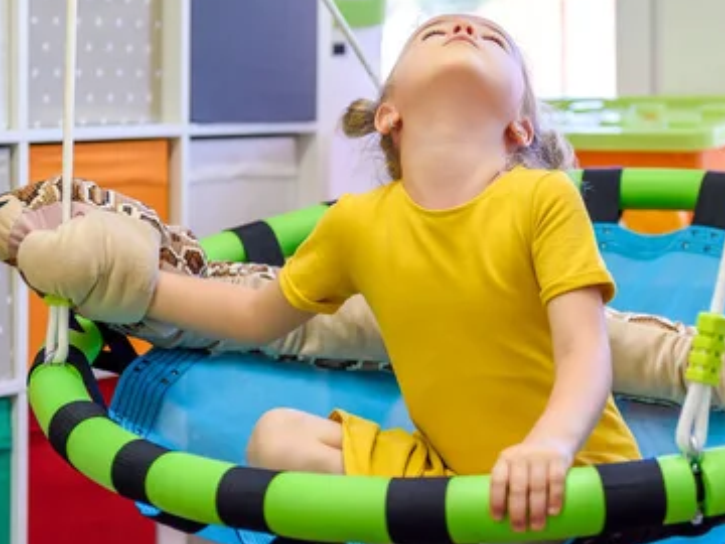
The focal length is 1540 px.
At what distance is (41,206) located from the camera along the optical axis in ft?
4.45

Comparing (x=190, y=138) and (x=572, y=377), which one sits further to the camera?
(x=190, y=138)

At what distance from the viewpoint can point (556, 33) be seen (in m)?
2.48

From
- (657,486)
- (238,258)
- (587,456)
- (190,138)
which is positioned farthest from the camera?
(190,138)

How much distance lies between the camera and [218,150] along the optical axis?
204 cm

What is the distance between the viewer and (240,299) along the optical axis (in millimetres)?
1371

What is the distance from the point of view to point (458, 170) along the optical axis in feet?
4.01

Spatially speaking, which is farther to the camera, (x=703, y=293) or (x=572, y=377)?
(x=703, y=293)

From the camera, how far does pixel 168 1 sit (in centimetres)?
194

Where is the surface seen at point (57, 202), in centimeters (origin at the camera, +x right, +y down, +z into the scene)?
(-27, -6, 136)

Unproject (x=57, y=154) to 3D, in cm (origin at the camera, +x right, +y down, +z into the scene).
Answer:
(-36, -14, 184)

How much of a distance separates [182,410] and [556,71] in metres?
1.25

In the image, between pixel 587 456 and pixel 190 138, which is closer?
pixel 587 456

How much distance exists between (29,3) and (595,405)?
0.99m

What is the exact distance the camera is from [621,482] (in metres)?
0.94

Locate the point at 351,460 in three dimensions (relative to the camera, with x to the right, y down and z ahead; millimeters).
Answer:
(-8, 145, 1197)

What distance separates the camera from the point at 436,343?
1198 mm

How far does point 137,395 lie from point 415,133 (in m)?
0.39

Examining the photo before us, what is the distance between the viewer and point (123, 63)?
1.91m

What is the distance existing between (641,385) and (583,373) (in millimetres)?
363

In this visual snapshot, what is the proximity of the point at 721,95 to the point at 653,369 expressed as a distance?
856 mm

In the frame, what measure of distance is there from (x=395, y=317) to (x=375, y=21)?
1.20m

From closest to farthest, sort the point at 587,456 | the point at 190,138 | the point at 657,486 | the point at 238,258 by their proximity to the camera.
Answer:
the point at 657,486 < the point at 587,456 < the point at 238,258 < the point at 190,138
